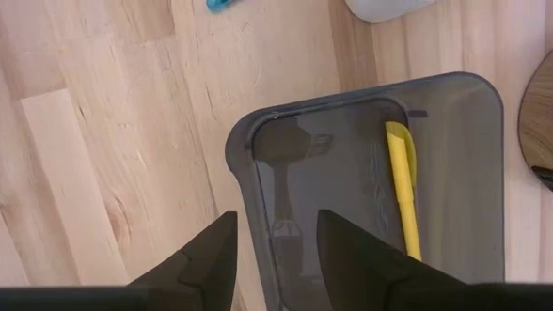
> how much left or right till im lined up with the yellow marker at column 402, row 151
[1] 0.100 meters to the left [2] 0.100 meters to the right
2
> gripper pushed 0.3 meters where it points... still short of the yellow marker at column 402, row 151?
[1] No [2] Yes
1
